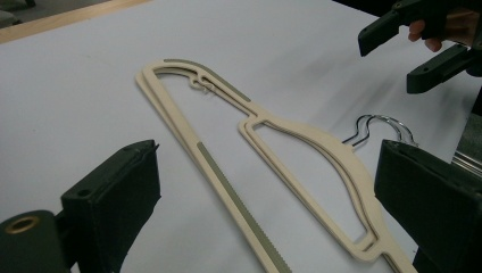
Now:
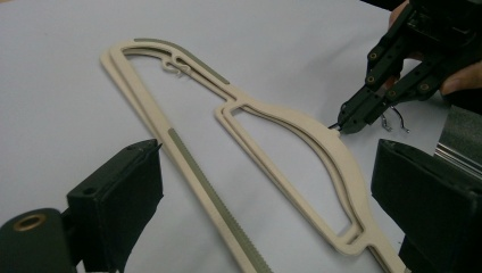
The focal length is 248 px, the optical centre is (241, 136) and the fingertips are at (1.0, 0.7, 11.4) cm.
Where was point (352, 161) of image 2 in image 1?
[365, 173]
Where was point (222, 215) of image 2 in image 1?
[248, 222]
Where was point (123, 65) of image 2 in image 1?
[154, 83]
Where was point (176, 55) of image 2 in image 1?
[202, 74]
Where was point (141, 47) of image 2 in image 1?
[170, 67]
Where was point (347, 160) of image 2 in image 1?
[360, 173]
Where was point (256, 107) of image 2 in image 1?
[275, 122]
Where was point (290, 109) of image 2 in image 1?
[307, 124]
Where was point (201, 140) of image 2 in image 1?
[227, 153]
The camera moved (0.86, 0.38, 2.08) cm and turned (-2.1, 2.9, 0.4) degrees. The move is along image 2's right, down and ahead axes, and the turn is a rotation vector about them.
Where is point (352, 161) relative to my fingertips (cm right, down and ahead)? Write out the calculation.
Same point in image 1: (365, 173)
Lens distortion: small
With the camera's turn undone = (365, 173) rotated by (2.1, -2.9, -0.4) degrees = (349, 162)
Disparity in x = 349 - 352 = -3 px, too small to triangulate
Depth: about 20.6 cm
Right of the camera = (x - centre x) * depth / focal length = (352 - 241) * 20.6 / 248 = 9.2 cm
Down from the camera = (y - centre y) * depth / focal length = (161 - 136) * 20.6 / 248 = 2.1 cm
From the fingertips = (right, down, depth) - fingertips = (9.2, 2.1, 20.6) - (1.0, 0.7, 11.4) = (8.2, 1.4, 9.2) cm
Between the fingers? no
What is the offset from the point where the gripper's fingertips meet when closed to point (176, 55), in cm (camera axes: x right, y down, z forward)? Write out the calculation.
Same point in image 1: (202, 74)
Lens distortion: small
With the camera's turn undone = (202, 74) rotated by (2.1, -2.9, -0.4) degrees = (188, 64)
Disparity in x = 188 - 176 = 12 px
Pixels from centre = 188 - 241 = -53 px
Depth = (focal length * move right - pixels from centre * move ahead) / disparity = (248 * 0.86 - (-53) * 2.08) / 12 = (213.28 - (-110.24)) / 12 = 323.52 / 12 = 27.0 cm
Right of the camera = (x - centre x) * depth / focal length = (176 - 241) * 27.0 / 248 = -7.1 cm
Down from the camera = (y - centre y) * depth / focal length = (55 - 136) * 27.0 / 248 = -8.8 cm
From the fingertips = (right, down, depth) - fingertips = (-7.1, -8.8, 27.0) - (1.0, 0.7, 11.4) = (-8.1, -9.5, 15.6) cm
Between the fingers? no
